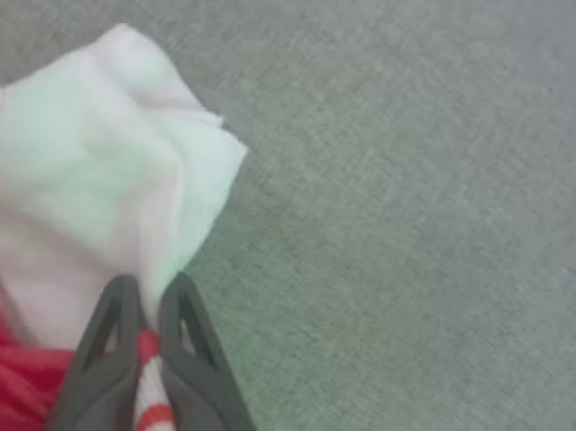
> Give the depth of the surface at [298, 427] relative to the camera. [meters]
0.162 meters.
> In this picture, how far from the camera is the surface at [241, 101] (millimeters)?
150 millimeters.
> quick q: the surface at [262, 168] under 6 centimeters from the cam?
No.
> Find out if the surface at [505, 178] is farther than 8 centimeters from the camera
Yes.
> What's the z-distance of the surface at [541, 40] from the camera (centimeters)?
21.1 centimeters.
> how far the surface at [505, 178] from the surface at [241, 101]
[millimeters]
103 millimeters.
